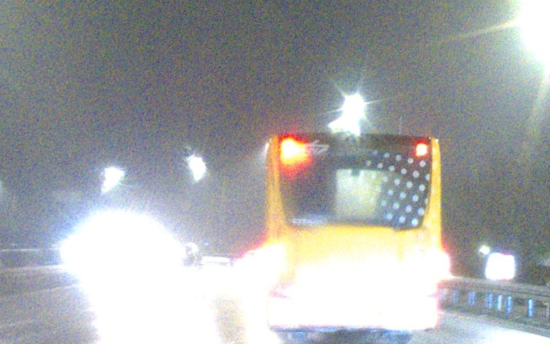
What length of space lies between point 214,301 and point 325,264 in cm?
1600

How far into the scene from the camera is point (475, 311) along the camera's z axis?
2508 cm

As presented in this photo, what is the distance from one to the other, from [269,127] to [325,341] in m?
2.91

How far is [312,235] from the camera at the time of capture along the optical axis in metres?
14.9

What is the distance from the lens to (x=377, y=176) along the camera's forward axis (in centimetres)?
1497

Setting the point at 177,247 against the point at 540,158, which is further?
the point at 540,158

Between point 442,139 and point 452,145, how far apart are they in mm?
215

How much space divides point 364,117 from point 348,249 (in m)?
1.78

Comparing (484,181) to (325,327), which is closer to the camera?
(325,327)

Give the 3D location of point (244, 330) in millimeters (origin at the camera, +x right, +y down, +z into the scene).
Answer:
(-412, 2053, 14862)

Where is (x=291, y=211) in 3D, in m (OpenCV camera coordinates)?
(0.23, 0.52, 14.96)

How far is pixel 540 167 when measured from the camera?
5161cm

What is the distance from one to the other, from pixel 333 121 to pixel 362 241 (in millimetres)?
1607

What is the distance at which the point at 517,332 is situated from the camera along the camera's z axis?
2064cm

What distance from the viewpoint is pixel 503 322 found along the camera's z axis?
73.8 ft

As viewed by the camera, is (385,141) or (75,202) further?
(75,202)

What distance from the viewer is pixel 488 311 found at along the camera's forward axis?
24161 mm

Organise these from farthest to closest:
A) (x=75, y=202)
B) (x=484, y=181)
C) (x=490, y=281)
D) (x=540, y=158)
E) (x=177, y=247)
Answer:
(x=540, y=158)
(x=484, y=181)
(x=75, y=202)
(x=177, y=247)
(x=490, y=281)

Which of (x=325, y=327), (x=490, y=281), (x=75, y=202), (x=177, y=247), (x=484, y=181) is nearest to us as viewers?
(x=325, y=327)

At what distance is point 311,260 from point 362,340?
1267mm

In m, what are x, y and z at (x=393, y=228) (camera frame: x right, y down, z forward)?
(1.64, 0.74, 14.92)

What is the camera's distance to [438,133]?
15.0 m

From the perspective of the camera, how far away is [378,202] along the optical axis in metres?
14.9
